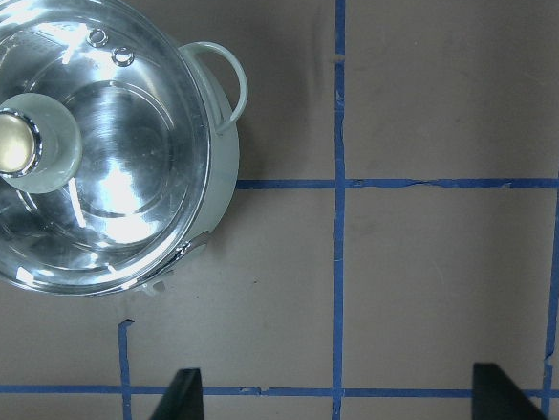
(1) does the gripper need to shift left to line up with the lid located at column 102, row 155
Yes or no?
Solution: Yes
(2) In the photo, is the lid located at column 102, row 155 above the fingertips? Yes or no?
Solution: Yes.
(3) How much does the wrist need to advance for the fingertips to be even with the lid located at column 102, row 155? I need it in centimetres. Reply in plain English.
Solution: Looking down the gripper's axis, the fingertips are behind the lid located at column 102, row 155 by 25.1 centimetres.
